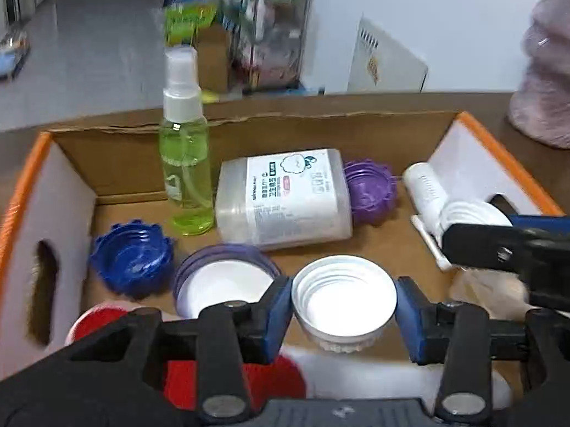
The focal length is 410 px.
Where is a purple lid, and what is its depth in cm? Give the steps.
Location: (371, 191)
Opposite edges: (367, 159), (379, 222)
Span in pixels = √((379 - 367)² + (222 - 159)²) = 64 px
Physical span ≈ 5.2 cm
Depth = focal length × physical span / span in pixels = 410 × 5.2 / 64 = 33.3 cm
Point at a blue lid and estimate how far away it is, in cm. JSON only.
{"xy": [132, 257], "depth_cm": 22.9}
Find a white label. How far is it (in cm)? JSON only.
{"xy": [287, 200], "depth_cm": 24.8}
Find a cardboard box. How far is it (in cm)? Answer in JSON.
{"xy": [260, 142], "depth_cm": 28.8}
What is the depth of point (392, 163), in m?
0.344
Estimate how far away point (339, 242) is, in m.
0.291
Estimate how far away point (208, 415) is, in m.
0.055
